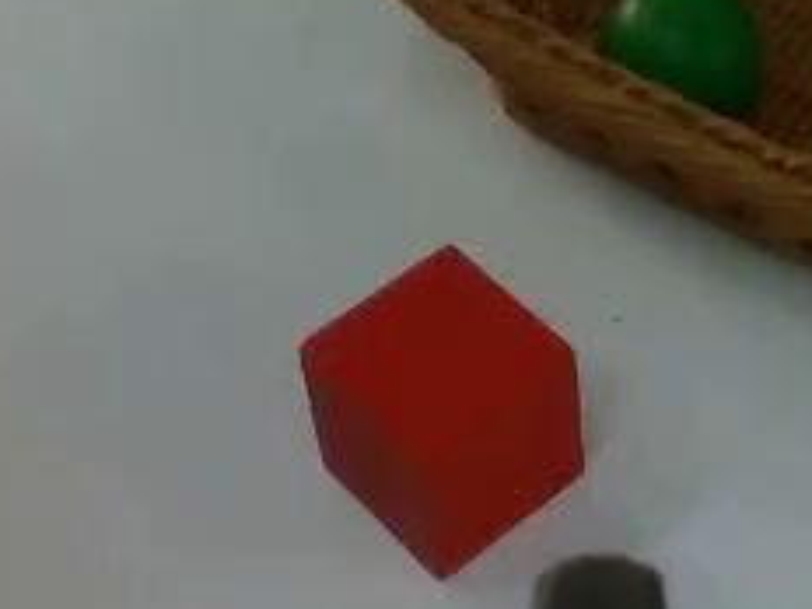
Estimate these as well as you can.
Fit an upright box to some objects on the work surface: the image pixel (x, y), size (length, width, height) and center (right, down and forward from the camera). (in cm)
1. red cube: [439, 400], [5.0, 5.0, 4.7], [1.0, 2.9, 51.6] cm

